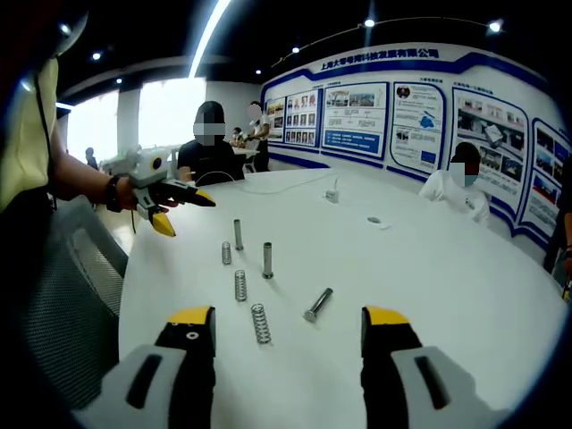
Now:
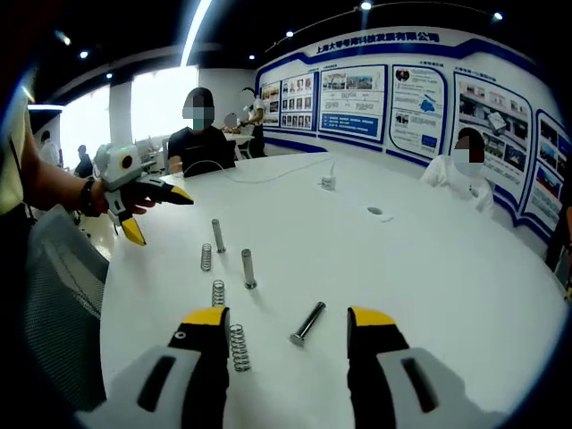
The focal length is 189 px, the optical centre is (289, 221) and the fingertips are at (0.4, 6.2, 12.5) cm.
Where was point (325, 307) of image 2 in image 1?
[332, 293]
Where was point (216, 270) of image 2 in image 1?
[236, 264]
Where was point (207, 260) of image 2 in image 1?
[227, 256]
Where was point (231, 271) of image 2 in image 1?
[250, 264]
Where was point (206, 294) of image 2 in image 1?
[229, 282]
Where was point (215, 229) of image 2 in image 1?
[236, 228]
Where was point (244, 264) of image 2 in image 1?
[264, 256]
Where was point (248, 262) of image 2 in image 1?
[268, 254]
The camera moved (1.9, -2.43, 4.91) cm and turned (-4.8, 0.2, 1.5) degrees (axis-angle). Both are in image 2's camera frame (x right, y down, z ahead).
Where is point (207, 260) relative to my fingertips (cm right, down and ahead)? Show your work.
Match in image 1: (227, 256)
Lens distortion: too large to triangulate
Depth by eye: about 27.0 cm
Right of the camera: about -12.6 cm
Down from the camera: about 6.1 cm
Offset = (right, down, depth) - fingertips = (-12.6, 6.1, 27.0) - (0.4, 6.2, 12.5) = (-13.0, -0.1, 14.5) cm
Would closing now pinch that exact spot? no
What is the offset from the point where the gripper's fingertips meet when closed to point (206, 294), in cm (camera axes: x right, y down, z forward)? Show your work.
Match in image 1: (229, 282)
Lens distortion: too large to triangulate
Depth by eye: about 21.6 cm
Right of the camera: about -10.7 cm
Down from the camera: about 9.6 cm
Offset = (right, down, depth) - fingertips = (-10.7, 9.6, 21.6) - (0.4, 6.2, 12.5) = (-11.1, 3.4, 9.1) cm
Would closing now pinch that exact spot? no
